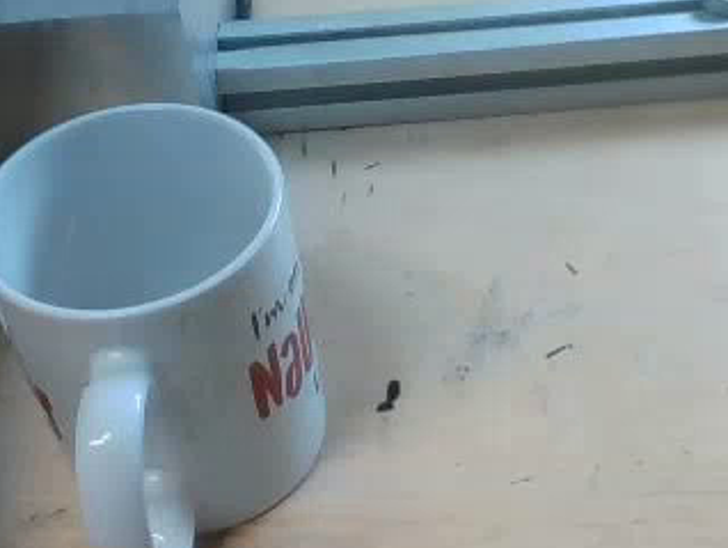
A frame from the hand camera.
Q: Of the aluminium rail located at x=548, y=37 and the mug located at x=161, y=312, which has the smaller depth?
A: mug
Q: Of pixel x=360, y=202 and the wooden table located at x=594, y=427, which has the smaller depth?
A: wooden table located at x=594, y=427
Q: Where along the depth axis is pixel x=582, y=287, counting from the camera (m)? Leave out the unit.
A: 0.460
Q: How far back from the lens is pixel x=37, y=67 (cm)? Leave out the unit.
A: 46.3
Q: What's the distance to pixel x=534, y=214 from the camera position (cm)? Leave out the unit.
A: 48.6
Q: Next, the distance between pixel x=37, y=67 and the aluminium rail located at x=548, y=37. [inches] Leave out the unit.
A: 6.9
